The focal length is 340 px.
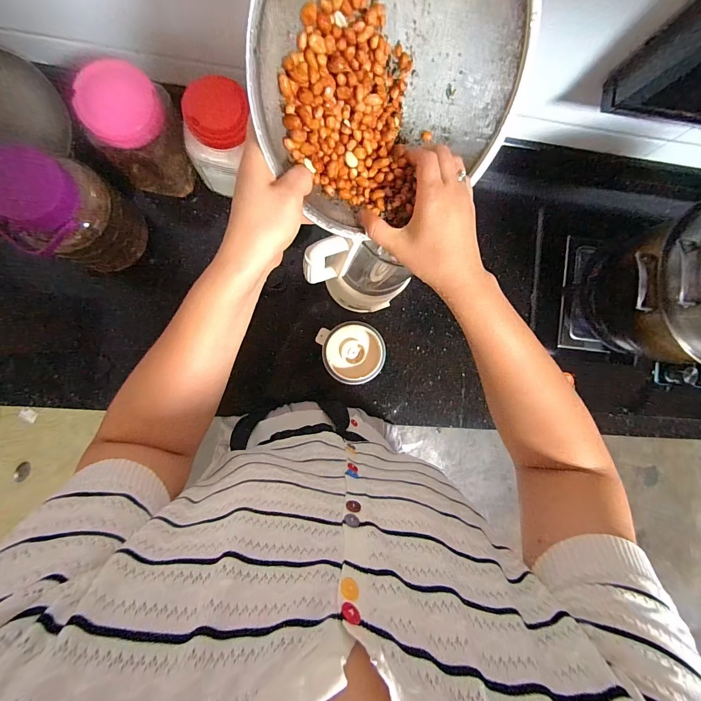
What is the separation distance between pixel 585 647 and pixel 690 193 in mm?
679

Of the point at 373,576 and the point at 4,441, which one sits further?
the point at 4,441

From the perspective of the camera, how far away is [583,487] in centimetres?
29.8

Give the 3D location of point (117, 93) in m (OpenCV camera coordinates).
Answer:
(-0.314, -0.346, 0.460)

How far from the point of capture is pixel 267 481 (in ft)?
0.942

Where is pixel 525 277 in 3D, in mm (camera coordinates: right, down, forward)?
(385, -160, 751)

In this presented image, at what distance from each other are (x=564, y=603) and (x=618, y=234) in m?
0.673

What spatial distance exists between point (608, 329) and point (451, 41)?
59.5cm

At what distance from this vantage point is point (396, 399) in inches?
27.35

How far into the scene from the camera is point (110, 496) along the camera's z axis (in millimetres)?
242

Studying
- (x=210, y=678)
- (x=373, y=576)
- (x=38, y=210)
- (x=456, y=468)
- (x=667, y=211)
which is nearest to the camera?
(x=210, y=678)

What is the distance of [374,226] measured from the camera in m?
0.327

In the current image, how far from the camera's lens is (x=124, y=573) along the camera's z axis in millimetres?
190

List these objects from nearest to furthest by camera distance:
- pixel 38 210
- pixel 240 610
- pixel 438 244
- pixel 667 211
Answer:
pixel 240 610 → pixel 438 244 → pixel 38 210 → pixel 667 211

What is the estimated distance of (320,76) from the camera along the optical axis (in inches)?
11.11

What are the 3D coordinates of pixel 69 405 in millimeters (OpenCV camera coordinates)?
(-544, 106, 662)

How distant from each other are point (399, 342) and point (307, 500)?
0.461 m

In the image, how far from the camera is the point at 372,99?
0.310 metres

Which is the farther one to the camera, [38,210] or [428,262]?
[38,210]

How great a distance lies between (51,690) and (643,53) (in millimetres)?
804

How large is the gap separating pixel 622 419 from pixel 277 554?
905 millimetres

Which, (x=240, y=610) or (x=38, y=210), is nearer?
(x=240, y=610)

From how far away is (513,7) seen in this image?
0.278 meters
